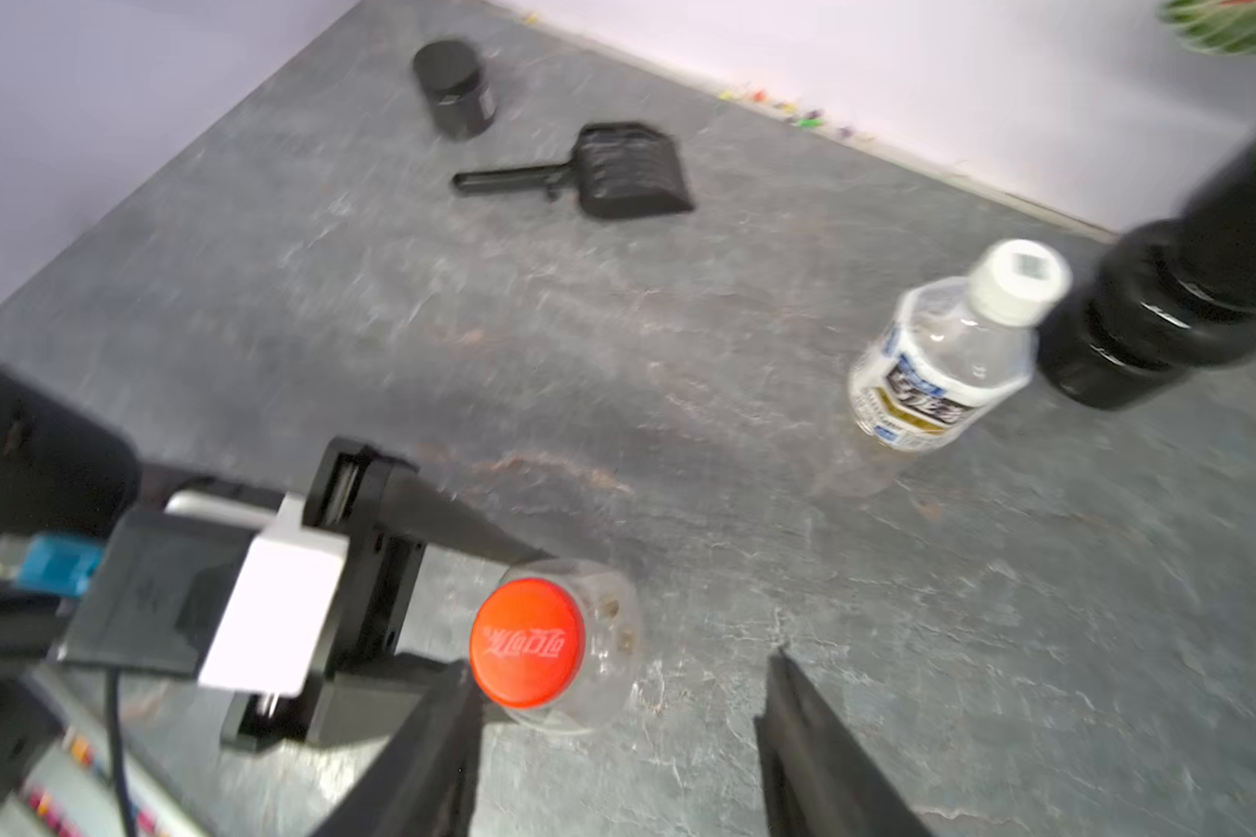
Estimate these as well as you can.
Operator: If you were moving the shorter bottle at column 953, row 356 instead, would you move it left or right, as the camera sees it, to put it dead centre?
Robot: left
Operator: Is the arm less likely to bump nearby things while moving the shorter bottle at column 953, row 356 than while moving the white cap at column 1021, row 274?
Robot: no
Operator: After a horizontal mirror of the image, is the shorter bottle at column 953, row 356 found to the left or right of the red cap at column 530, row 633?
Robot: left
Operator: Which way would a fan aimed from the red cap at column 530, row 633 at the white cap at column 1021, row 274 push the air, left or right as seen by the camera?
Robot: right
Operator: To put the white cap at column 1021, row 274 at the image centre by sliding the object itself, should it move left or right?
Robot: left
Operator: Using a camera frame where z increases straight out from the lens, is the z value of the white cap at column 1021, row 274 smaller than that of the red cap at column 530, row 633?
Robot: no
